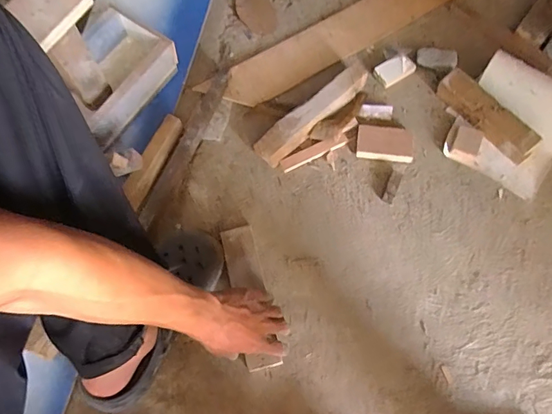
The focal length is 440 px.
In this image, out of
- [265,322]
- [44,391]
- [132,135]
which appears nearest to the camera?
[265,322]

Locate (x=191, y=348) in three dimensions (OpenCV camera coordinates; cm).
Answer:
(-12.8, 21.4, 66.3)

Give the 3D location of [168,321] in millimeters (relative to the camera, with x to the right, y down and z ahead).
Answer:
(-106, 113, 432)

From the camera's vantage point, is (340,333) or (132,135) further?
(132,135)

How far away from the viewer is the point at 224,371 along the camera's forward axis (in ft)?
2.166

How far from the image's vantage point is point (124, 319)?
38.4 cm

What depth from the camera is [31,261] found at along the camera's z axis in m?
0.286

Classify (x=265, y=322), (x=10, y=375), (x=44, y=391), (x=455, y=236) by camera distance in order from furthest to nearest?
(x=455, y=236), (x=44, y=391), (x=265, y=322), (x=10, y=375)

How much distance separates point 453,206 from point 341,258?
0.208 meters

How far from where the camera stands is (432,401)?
2.029ft

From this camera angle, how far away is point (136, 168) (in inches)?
26.75

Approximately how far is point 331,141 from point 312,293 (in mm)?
268

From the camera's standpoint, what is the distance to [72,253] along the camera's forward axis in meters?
0.305

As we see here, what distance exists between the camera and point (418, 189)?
0.740 meters

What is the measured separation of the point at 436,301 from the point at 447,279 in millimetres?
40

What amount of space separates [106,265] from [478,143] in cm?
65.0

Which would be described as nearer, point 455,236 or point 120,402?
point 120,402

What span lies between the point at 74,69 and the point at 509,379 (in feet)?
2.588

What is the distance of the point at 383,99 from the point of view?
818 mm

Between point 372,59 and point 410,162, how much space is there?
0.233m

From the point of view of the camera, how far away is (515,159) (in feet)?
2.389

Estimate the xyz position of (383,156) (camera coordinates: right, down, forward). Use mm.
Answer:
(186, -87, 757)

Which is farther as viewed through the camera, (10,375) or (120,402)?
(120,402)
